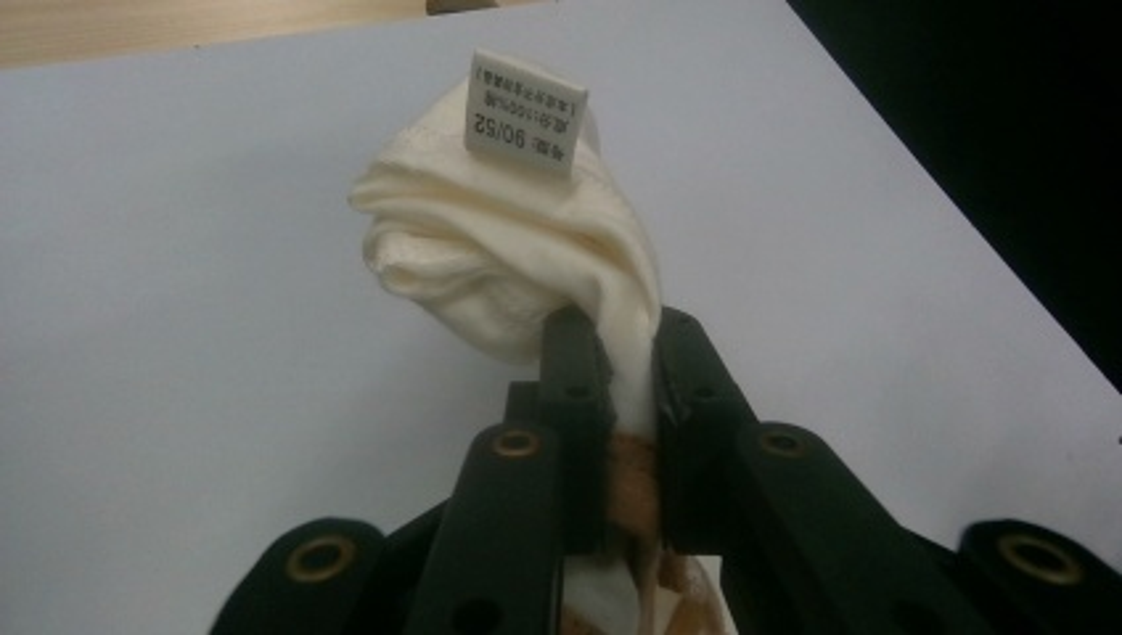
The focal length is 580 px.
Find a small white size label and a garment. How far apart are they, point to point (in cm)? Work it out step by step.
Small white size label: pixel (527, 112), depth: about 9.7 cm
Garment: pixel (530, 260), depth: about 9.4 cm
Difference across the image: about 2.5 cm
Depth difference = 9.7 - 9.4 = 0.3 cm
Straight-line distance = sqrt(difference across the image^2 + depth difference^2) = sqrt(2.5^2 + 0.3^2) = 2.5 cm
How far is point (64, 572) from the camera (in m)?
0.17
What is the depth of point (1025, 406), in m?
0.33
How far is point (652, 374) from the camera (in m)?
0.09
